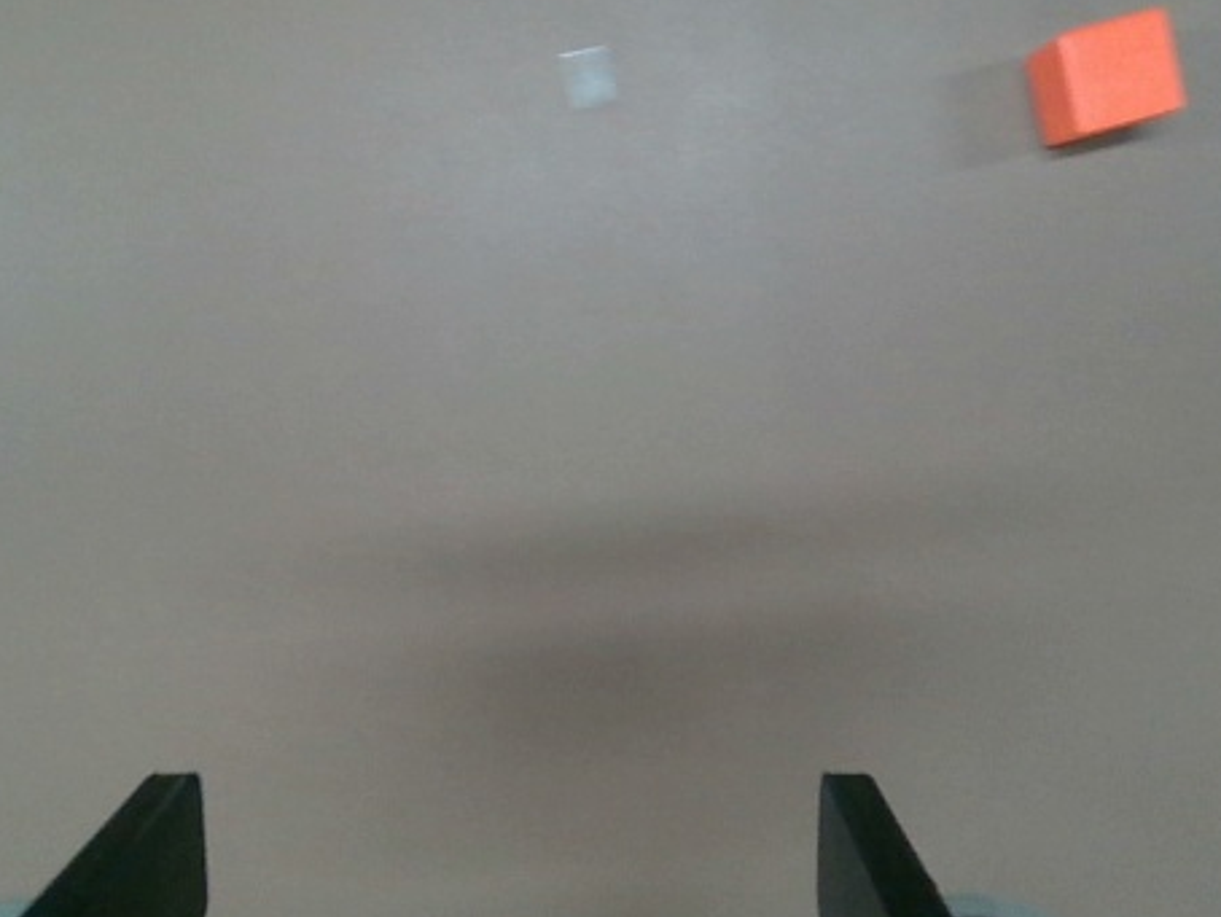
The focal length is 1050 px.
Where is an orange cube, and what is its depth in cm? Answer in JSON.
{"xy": [1106, 76], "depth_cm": 49.6}
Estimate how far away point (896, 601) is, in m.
0.57
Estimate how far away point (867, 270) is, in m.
0.56
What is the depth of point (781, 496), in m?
0.57
